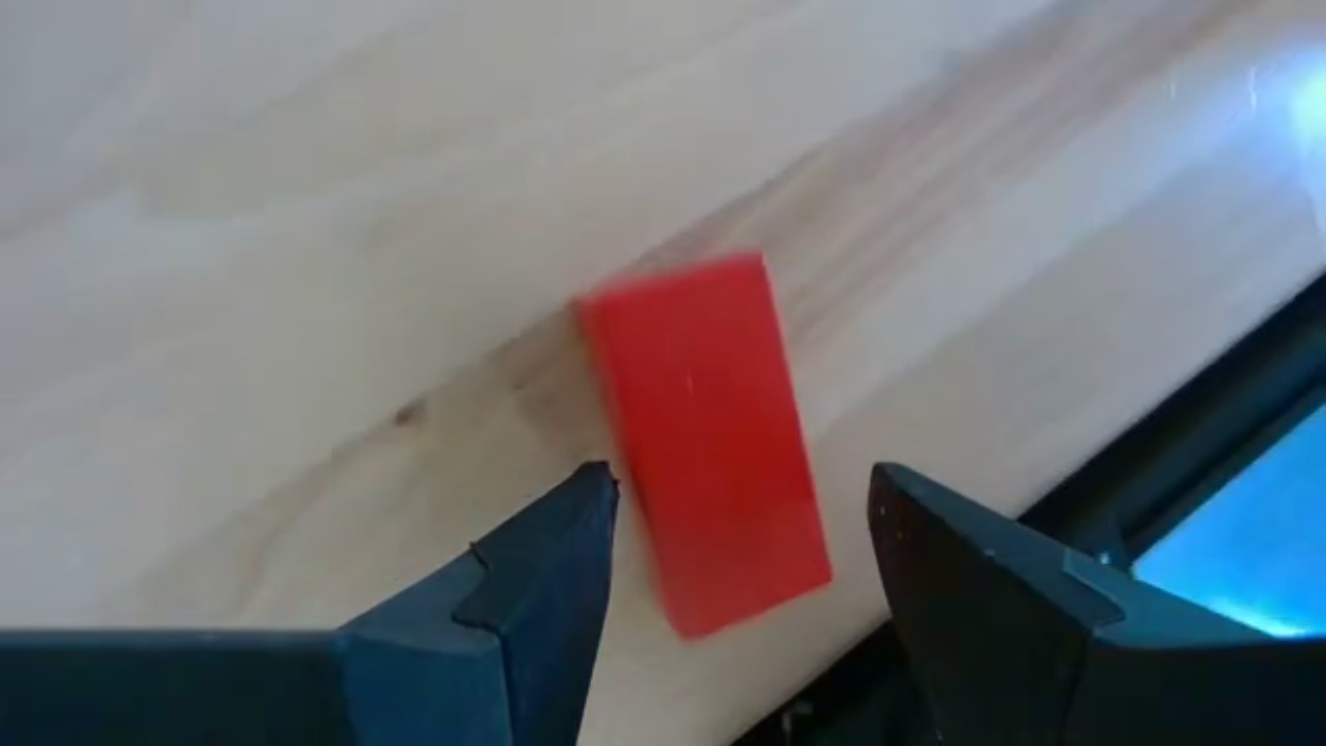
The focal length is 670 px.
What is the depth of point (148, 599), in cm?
10.1
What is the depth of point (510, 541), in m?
0.08
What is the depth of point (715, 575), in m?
0.11
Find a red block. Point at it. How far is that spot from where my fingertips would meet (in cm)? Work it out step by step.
Where the fingertips would meet: at (731, 499), depth: about 11.0 cm
Red block: at (705, 467), depth: about 11.0 cm
Ahead = object depth - fingertip depth = 11.0 - 11.0 = 0.0 cm
Right of the fingertips: about -0.4 cm
Down from the fingertips: about -0.5 cm
Total distance = sqrt(ahead^2 + right^2 + down^2) = sqrt(0.0^2 + (-0.4)^2 + (-0.5)^2) = 0.6 cm
